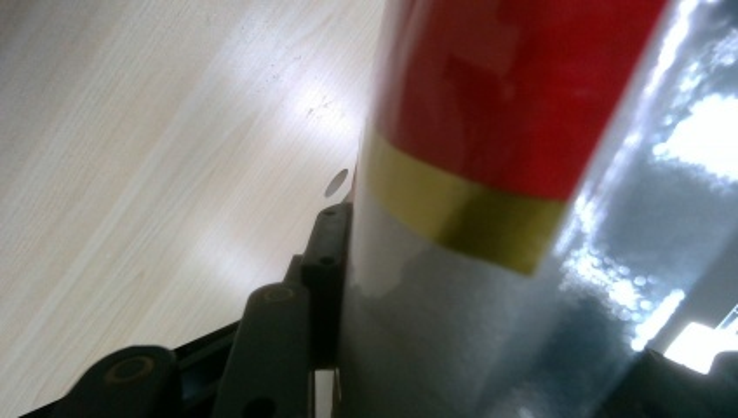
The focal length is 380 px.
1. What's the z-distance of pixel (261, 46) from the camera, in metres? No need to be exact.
Pixel (261, 46) sits about 0.24 metres away.
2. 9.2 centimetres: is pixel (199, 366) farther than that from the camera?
Nope
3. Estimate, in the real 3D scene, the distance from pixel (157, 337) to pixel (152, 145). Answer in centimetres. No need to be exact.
Somewhere around 19 centimetres.
